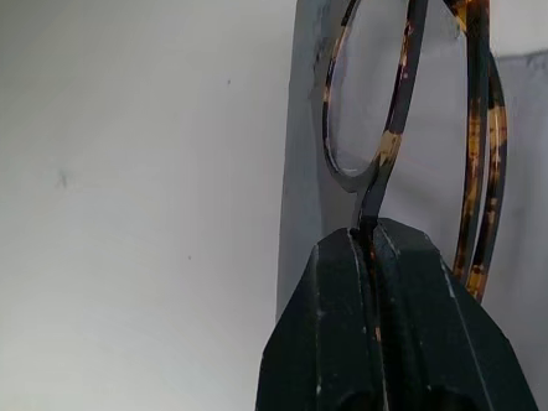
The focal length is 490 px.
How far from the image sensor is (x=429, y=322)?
0.06m

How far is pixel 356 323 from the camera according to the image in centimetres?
6.5

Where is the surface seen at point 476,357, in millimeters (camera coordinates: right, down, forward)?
(26, 19, 60)

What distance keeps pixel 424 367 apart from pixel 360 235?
37 millimetres

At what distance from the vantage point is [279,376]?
0.06 m

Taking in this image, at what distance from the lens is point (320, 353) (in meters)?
0.06

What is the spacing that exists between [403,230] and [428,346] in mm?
29

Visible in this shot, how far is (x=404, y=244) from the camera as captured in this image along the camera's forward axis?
7.8 cm

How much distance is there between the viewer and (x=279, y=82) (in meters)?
0.17

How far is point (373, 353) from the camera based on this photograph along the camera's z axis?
2.44 inches

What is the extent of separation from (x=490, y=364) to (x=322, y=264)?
1.12 inches

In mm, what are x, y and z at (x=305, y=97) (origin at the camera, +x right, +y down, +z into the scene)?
(11, -37, 166)

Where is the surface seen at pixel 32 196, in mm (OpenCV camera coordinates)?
(-73, -3, 155)

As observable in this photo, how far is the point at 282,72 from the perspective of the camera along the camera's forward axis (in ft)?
0.56

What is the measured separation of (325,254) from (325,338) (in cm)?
1.9

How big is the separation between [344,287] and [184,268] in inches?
3.42

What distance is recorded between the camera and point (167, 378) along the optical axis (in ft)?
0.45

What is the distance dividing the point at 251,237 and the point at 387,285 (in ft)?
0.28
